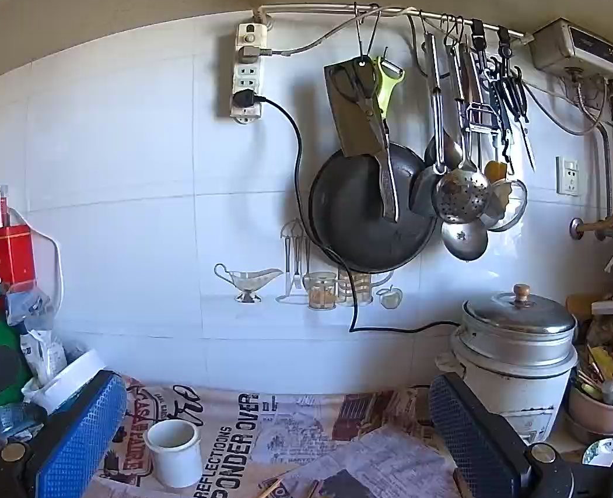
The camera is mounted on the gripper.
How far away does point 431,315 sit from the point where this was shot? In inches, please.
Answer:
28.2 inches
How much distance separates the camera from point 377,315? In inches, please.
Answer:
28.2 inches
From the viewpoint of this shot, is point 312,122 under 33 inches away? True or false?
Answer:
true
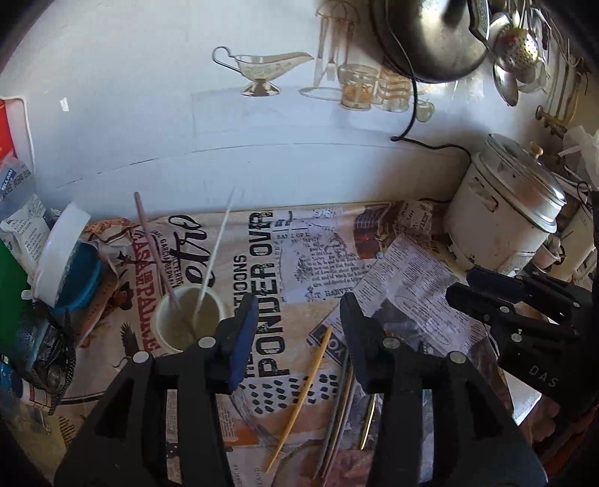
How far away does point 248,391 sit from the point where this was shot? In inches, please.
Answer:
9.9 inches
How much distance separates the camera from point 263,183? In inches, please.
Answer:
15.2 inches
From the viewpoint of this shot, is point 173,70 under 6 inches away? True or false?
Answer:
false
